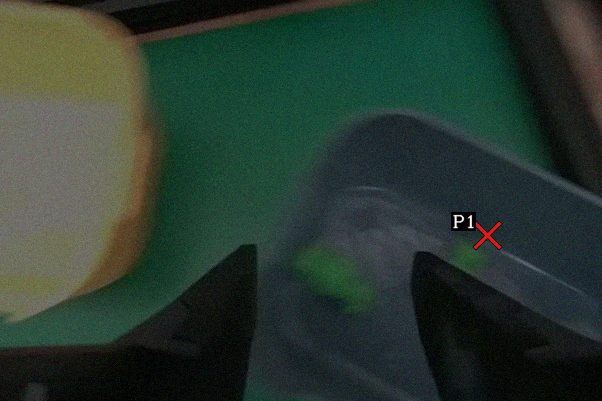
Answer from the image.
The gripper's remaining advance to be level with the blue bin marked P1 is 8.3 cm.
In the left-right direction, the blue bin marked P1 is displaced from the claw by 7.8 cm right.
